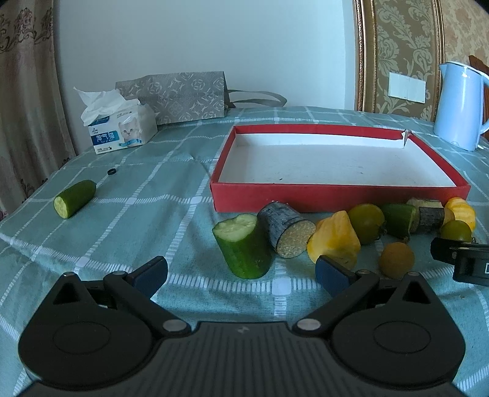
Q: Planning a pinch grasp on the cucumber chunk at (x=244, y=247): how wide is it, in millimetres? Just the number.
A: 32
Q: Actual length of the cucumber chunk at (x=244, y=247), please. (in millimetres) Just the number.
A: 47
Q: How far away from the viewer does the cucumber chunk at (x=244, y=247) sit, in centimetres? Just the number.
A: 14.7
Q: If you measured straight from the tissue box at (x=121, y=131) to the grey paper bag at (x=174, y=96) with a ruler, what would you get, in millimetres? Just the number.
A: 167
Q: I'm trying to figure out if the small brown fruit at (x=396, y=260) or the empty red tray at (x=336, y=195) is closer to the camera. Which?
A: small brown fruit
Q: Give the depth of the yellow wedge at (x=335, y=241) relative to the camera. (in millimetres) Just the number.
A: 151
